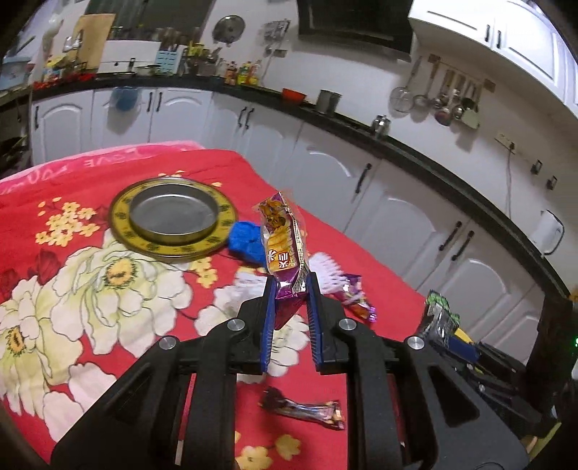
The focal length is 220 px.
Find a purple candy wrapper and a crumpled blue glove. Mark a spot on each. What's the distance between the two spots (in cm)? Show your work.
Purple candy wrapper: at (355, 298), depth ≈ 26.6 cm
Crumpled blue glove: at (246, 240), depth ≈ 27.4 cm
Difference in the image plane ≈ 15.7 cm
Depth difference = 27.4 − 26.6 = 0.8 cm
Total distance = √(difference in the image plane² + depth difference²) = √(15.7² + 0.8²) = 15.7 cm
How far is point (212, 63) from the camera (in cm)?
145.7
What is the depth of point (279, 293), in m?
0.112
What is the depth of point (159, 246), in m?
0.236
